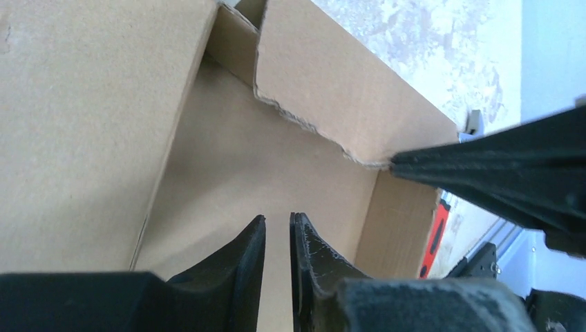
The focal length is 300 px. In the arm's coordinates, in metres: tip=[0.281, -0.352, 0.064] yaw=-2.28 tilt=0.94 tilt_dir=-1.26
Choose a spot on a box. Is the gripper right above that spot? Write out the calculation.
Box: pixel (296, 113)
Where the gripper would land: (236, 200)
Error right in the picture ≈ -0.007 m (measured in the arm's xy plane; from this camera angle, the point appears right of the landing spot)
Error up in the picture ≈ 0.049 m
Picture right, in the arm's axes = (cos(yaw), sin(yaw)) = (cos(-2.28), sin(-2.28)) = (-0.651, -0.759)
Picture up, in the arm's axes = (-sin(yaw), cos(yaw)) = (0.759, -0.651)
Move = error right × picture right + error up × picture up = -0.007 × (-0.651, -0.759) + 0.049 × (0.759, -0.651) = (0.042, -0.027) m
Goal = tip + move = (0.281, -0.352) + (0.042, -0.027) = (0.323, -0.379) m
Length of the move = √(0.042² + (-0.027)²) = 0.050 m
Lined up (within 0.02 m)? 0.050 ≥ 0.02, so no
